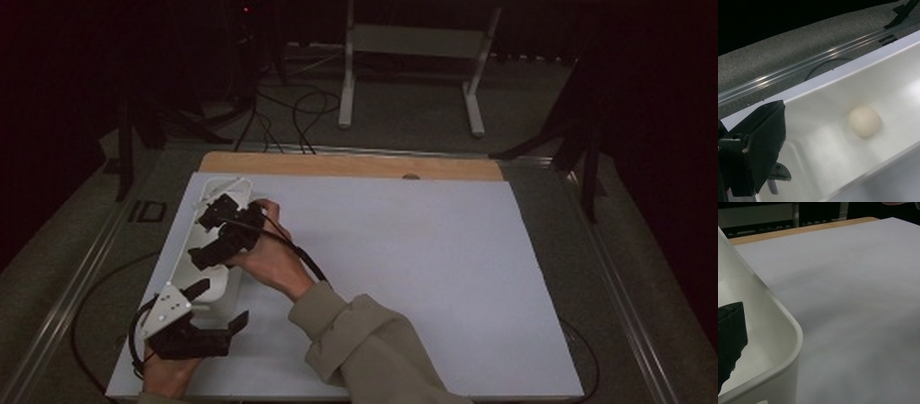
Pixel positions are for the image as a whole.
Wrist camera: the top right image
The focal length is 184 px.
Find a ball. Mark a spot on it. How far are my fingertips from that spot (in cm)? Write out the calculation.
Where the fingertips would meet: pixel (855, 111), depth: about 11.2 cm
Ball: pixel (864, 121), depth: about 25.7 cm
Ahead = object depth - fingertip depth = 25.7 - 11.2 = 14.5 cm
Right of the fingertips: about 2.5 cm
Down from the fingertips: about 2.3 cm
Total distance = sqrt(ahead^2 + right^2 + down^2) = sqrt(14.5^2 + 2.5^2 + 2.3^2) = 14.9 cm
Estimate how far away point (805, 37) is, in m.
1.298
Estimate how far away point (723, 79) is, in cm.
118.9
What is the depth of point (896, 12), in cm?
135.1
